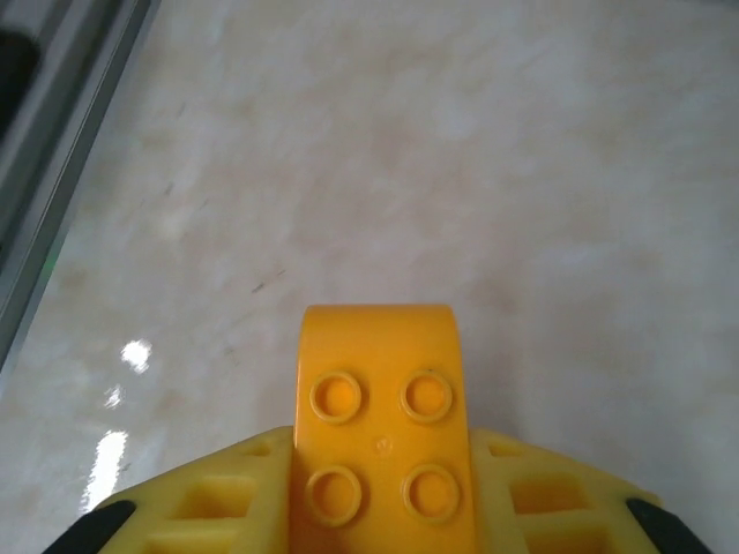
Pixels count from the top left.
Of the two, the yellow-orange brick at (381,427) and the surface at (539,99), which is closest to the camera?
the yellow-orange brick at (381,427)

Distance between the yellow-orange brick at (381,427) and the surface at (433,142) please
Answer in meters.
0.196 m

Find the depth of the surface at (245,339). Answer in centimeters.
18.6 cm

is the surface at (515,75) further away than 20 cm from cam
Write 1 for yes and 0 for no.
1

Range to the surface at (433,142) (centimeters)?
24.6 cm

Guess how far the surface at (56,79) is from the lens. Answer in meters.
0.233 m

